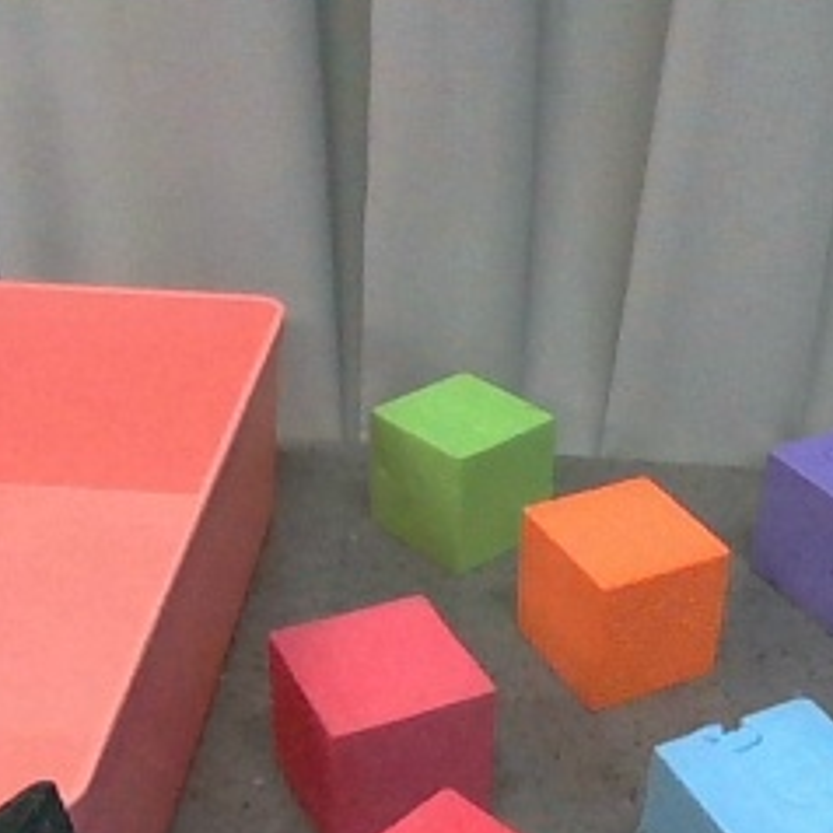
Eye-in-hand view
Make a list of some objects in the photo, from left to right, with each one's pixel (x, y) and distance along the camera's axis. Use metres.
green cube: [456, 460], 0.594 m
orange cube: [621, 589], 0.522 m

